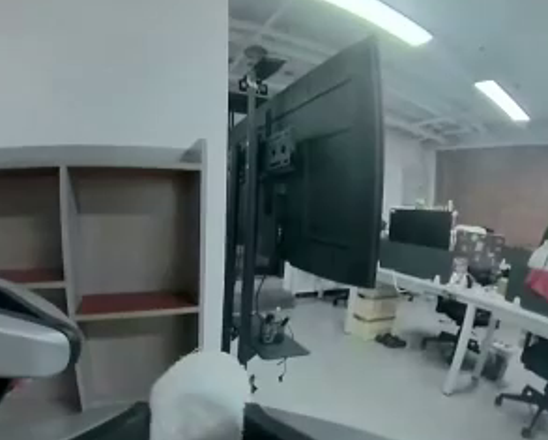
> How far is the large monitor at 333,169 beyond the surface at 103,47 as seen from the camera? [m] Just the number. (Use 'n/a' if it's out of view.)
0.368
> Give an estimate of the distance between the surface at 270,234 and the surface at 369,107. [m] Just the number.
0.635
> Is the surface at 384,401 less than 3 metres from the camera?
Yes
